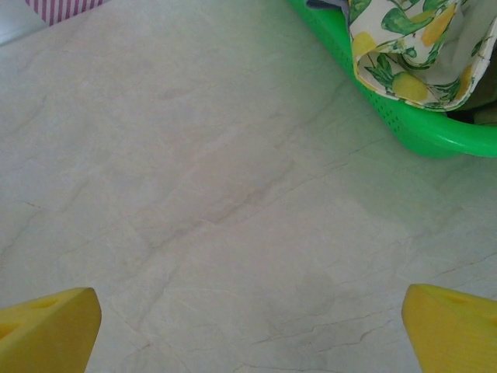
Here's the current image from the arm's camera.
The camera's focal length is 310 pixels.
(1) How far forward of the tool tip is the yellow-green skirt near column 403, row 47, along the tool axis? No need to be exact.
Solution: 10 centimetres along the approach axis.
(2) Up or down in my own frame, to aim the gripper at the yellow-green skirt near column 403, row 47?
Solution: The gripper should go up.
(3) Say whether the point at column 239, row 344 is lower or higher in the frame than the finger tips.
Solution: In the frame, the point at column 239, row 344 appears lower than the finger tips.
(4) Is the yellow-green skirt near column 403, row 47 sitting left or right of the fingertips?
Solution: Going by the photo, right.
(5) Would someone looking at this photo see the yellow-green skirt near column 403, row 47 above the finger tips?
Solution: Yes.
